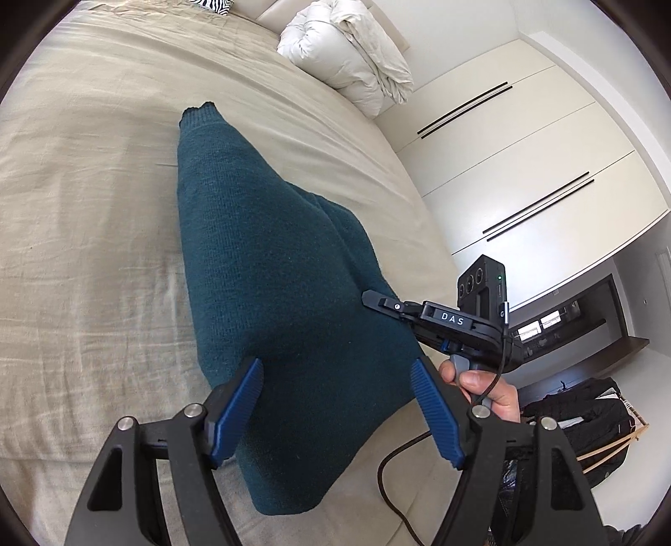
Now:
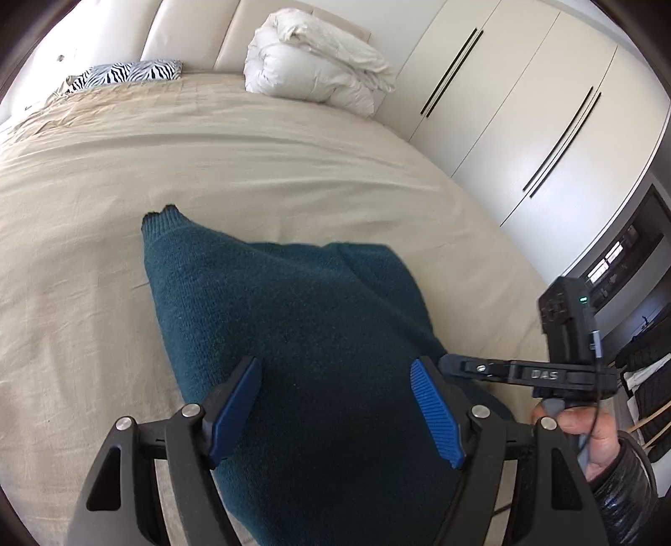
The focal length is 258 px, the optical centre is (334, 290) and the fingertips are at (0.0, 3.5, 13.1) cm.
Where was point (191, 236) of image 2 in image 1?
[228, 131]
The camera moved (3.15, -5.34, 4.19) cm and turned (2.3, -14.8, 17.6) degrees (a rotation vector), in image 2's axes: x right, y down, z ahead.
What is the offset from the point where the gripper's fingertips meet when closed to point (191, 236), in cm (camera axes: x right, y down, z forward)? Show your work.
Same point in image 1: (228, 131)
Lens distortion: too large to triangulate
Estimated depth ~ 16.2 cm
Right of the camera ~ -10.2 cm
Down from the camera ~ -3.9 cm
From the fingertips = (right, down, depth) - fingertips = (-10.2, -3.9, 16.2) - (0.0, 3.5, 13.1) = (-10.2, -7.4, 3.1) cm
Between the fingers? no
